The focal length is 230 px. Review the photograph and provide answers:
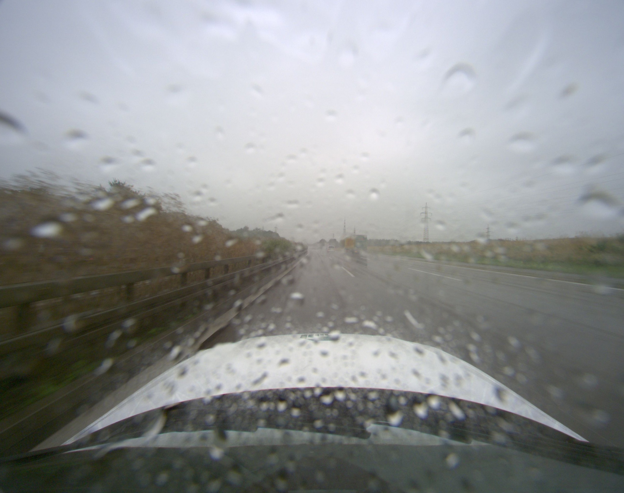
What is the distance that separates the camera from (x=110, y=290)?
3.64 meters

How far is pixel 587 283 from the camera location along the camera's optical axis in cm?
893

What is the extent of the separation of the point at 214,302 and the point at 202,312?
72 cm

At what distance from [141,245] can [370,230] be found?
143 ft

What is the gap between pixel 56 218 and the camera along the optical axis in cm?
293

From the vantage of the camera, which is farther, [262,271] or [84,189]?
[262,271]

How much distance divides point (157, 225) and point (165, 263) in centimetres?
80

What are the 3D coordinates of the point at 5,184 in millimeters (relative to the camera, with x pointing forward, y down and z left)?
(2833, -722, 3766)

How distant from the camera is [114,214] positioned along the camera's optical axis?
3946 millimetres

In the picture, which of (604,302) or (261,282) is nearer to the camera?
(604,302)

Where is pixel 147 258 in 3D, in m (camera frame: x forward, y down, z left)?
(4.28, 0.24, 3.09)

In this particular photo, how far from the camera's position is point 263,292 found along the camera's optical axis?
791cm

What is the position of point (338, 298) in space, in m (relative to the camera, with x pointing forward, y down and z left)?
(6.81, 1.53, -0.65)

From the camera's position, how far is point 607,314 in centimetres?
489

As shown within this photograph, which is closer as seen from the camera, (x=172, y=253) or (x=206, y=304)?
(x=172, y=253)

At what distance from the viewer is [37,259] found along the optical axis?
270 centimetres

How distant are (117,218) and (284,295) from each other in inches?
186

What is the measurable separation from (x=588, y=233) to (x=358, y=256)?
30333 millimetres

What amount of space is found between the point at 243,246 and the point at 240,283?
2.16 m

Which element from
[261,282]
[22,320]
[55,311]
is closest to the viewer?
[22,320]

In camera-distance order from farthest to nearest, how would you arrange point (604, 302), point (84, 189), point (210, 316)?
1. point (604, 302)
2. point (210, 316)
3. point (84, 189)

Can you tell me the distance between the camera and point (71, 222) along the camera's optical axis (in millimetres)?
3175

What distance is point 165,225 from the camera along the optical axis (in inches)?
180
